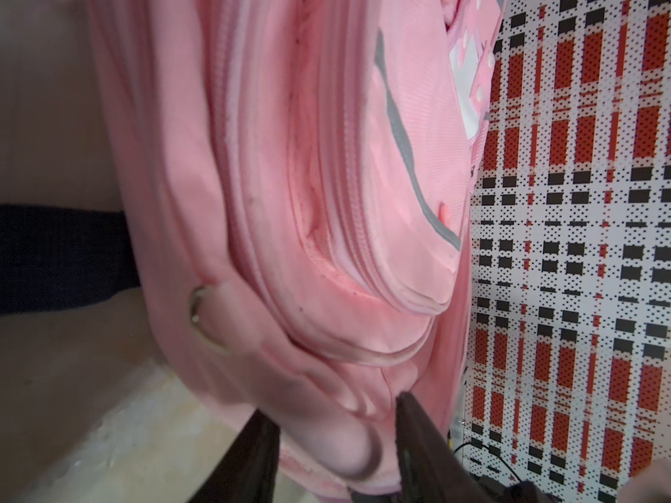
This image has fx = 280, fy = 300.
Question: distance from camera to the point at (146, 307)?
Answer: approximately 9.7 cm

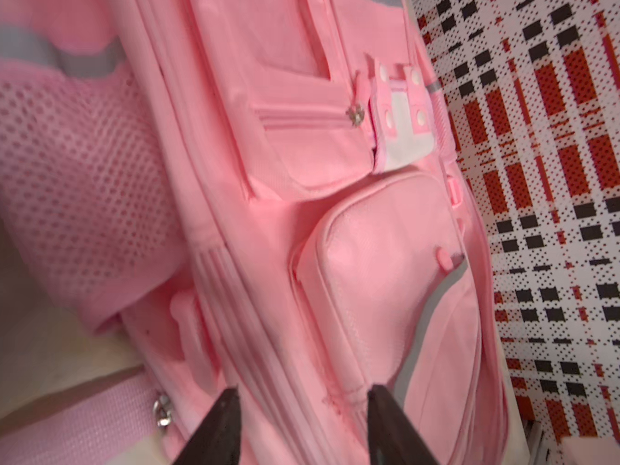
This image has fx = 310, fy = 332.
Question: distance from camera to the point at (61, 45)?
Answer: approximately 9.3 cm

